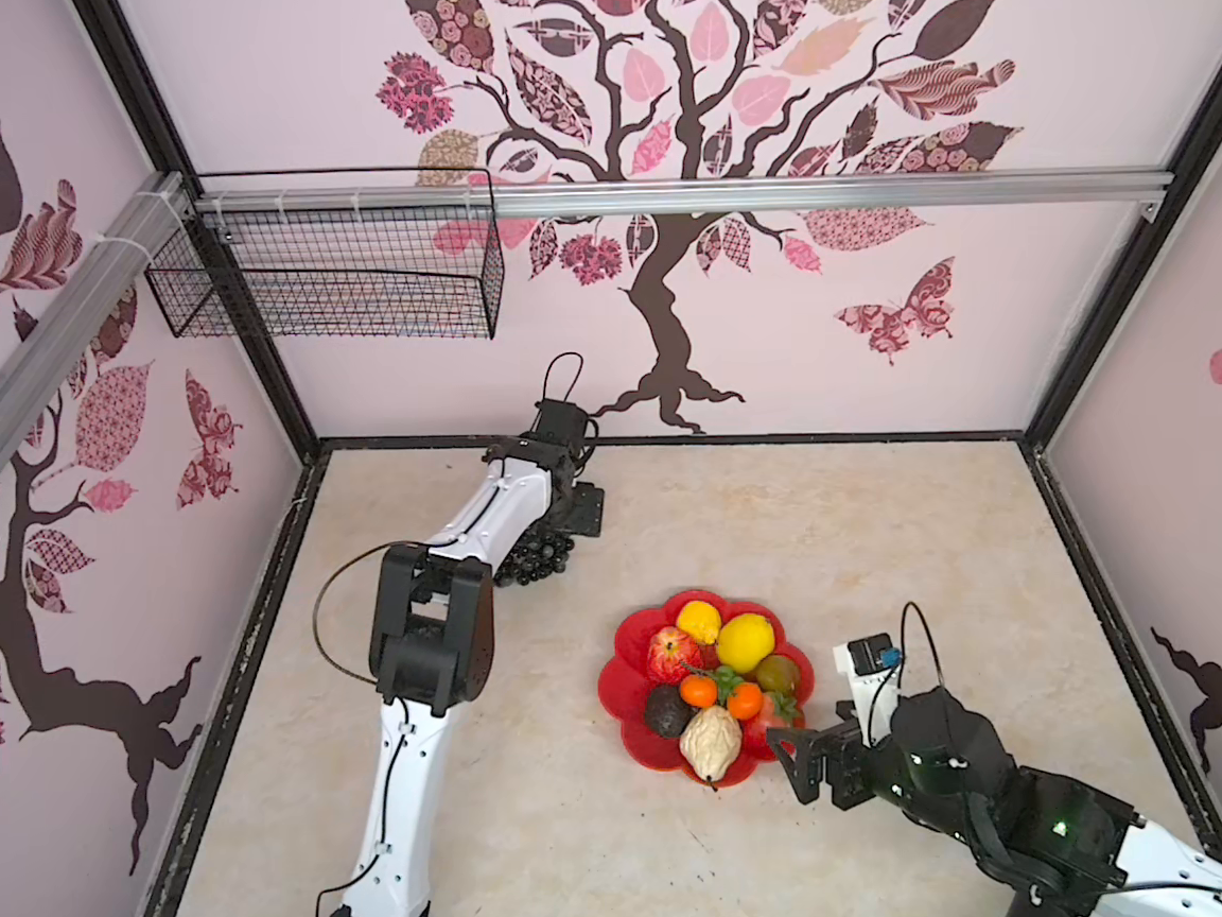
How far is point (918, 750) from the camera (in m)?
0.566
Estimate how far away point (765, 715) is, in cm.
87.0
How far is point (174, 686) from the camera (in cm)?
93.2
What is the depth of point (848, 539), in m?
1.117
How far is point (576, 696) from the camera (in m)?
0.959
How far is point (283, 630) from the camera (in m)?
1.023
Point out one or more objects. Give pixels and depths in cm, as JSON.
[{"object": "yellow lemon", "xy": [746, 641], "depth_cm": 93.2}, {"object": "small yellow fruit", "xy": [698, 617], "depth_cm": 96.1}, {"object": "dark avocado", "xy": [666, 708], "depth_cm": 86.8}, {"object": "red strawberry", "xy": [780, 710], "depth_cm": 87.4}, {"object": "brown green fig", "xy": [777, 673], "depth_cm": 90.8}, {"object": "red flower-shaped bowl", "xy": [624, 685], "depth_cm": 93.7}]
